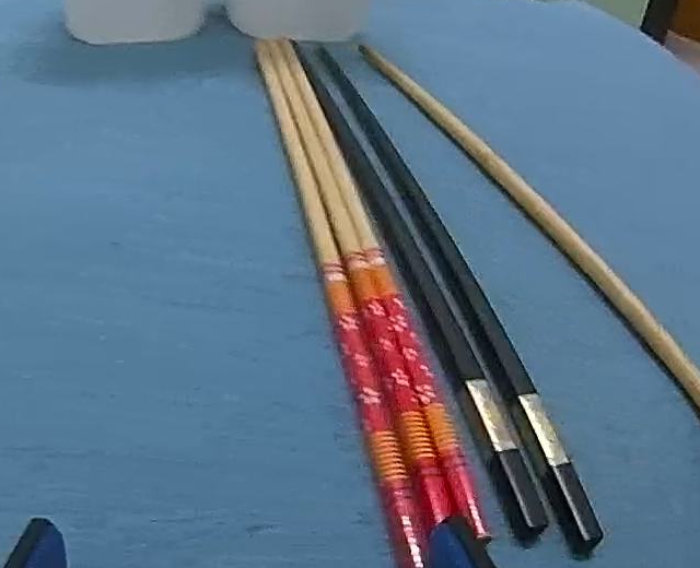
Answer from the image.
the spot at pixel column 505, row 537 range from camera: 13.7 cm
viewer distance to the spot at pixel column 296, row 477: 13.9 cm
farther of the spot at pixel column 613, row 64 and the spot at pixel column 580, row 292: The spot at pixel column 613, row 64
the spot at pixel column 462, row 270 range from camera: 19.4 cm
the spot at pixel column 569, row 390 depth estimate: 17.3 cm
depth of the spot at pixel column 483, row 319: 18.0 cm
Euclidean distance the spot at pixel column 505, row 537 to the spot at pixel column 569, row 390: 5.1 cm
